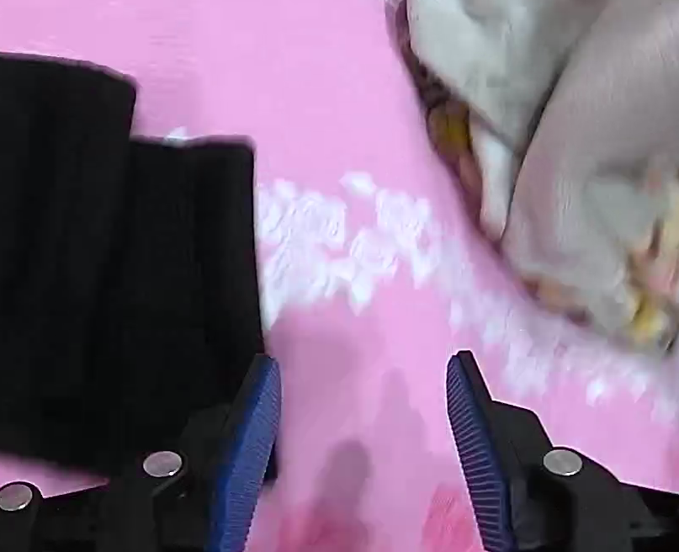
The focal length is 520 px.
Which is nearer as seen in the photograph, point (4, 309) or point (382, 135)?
point (4, 309)

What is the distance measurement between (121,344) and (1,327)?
0.109ft

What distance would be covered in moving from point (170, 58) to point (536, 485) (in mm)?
202

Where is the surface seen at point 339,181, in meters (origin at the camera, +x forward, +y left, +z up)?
(0.198, 0.000, 0.036)

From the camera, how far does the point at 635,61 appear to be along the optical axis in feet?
0.700

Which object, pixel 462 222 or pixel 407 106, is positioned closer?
pixel 462 222

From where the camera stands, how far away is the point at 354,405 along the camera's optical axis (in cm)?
14.9

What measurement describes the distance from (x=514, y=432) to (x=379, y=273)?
0.100 m

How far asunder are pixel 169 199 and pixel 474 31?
0.683 ft

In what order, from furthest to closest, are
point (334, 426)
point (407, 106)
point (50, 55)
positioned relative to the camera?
point (407, 106) → point (50, 55) → point (334, 426)

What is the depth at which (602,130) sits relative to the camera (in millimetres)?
231

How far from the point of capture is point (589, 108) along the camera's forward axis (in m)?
0.232

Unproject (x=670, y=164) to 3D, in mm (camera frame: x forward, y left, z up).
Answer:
(244, -186, 59)

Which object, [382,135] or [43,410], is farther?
[382,135]

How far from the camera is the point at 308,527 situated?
0.124 metres

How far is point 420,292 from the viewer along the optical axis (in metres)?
0.184

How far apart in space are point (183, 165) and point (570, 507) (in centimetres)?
13.9

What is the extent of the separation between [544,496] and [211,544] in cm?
5.1

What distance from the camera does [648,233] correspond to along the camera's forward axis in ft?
0.830

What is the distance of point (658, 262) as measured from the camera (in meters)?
0.252

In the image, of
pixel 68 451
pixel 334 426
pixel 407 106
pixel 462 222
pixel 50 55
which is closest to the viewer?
pixel 68 451

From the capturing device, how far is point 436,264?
0.641ft

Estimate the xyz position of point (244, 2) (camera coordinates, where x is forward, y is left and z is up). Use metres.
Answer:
(0.236, 0.050, 0.138)
